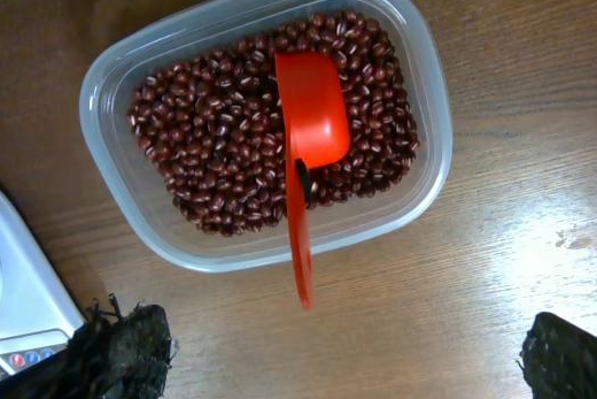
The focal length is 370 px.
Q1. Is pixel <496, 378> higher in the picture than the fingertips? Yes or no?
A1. No.

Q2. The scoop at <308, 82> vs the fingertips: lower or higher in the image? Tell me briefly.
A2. The scoop at <308, 82> is higher in the image.

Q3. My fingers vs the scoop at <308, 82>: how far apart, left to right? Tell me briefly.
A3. 2.1 centimetres left to line up with the scoop at <308, 82>.

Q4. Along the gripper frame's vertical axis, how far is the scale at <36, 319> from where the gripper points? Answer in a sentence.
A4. The TCP, moving up or down in the gripper's own frame to center on the scale at <36, 319>, needs to go 12.8 centimetres down.

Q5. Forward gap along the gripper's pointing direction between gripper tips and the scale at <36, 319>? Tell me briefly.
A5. 13.6 centimetres or so.

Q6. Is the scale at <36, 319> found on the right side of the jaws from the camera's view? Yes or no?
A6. No

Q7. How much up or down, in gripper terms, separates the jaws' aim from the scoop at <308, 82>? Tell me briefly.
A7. Approximately 4.6 centimetres up.

